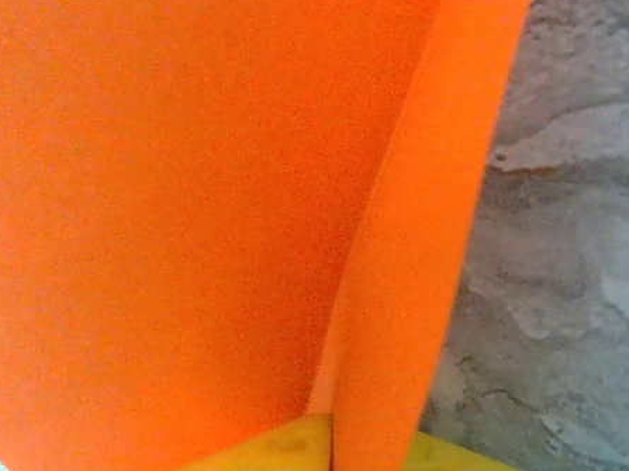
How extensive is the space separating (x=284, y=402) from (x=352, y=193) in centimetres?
4.0

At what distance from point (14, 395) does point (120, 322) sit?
0.097 ft

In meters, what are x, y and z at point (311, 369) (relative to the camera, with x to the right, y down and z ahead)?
(0.000, 0.022, 0.091)

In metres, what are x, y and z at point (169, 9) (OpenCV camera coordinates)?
(-0.020, -0.031, 0.075)

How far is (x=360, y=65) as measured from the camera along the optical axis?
2.78 inches

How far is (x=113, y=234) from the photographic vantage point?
9.1cm

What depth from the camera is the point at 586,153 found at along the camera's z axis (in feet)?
0.198

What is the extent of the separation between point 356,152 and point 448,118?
16 millimetres

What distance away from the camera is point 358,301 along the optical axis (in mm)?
78

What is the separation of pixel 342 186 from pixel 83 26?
0.044m

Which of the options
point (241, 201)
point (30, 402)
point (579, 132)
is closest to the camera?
point (579, 132)

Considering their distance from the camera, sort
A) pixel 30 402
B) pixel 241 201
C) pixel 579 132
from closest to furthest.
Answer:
1. pixel 579 132
2. pixel 241 201
3. pixel 30 402

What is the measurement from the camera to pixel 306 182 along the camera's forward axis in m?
0.080

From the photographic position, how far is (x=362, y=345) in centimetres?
7.5

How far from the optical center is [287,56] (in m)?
0.073

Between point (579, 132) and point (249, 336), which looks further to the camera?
point (249, 336)

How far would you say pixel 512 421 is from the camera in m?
0.076

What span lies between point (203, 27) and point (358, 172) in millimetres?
29

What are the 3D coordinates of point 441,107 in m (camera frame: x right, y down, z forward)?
(0.015, -0.015, 0.064)

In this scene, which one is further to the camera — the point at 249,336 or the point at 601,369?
the point at 249,336

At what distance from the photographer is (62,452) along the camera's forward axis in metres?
0.110

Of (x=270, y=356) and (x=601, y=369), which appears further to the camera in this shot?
(x=270, y=356)

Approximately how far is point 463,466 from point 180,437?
5.6 centimetres
